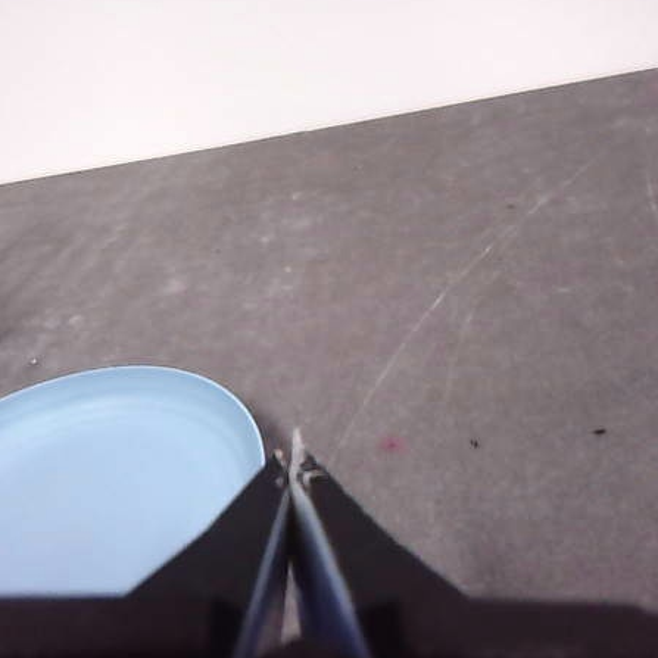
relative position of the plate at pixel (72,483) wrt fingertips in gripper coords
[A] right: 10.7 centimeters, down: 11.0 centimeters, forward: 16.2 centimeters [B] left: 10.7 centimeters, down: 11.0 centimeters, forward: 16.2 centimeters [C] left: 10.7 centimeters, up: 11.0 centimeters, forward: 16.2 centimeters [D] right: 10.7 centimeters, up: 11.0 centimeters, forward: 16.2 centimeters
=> B
